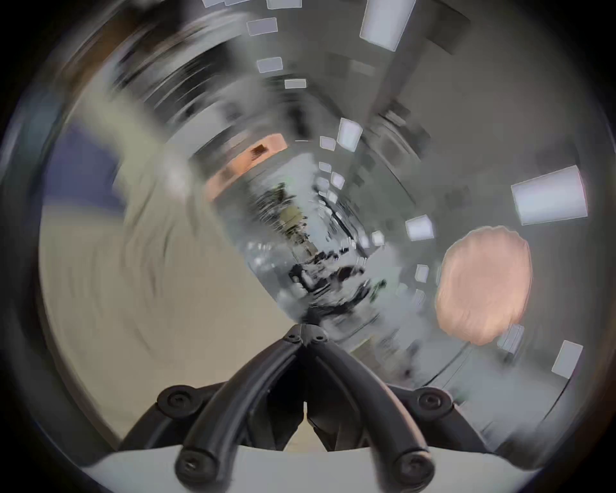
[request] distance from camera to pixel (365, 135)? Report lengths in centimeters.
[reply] The distance between the lens and pixel (365, 135) is 419.5cm.
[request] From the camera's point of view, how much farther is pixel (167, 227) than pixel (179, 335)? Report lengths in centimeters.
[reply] The extra depth of pixel (167, 227) over pixel (179, 335) is 25.0cm.
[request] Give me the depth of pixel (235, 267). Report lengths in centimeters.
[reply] The camera is separated from pixel (235, 267) by 106.0cm.
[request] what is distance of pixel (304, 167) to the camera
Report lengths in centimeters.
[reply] In this image, the depth of pixel (304, 167) is roughly 712.9cm.
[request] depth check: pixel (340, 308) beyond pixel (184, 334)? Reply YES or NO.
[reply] YES
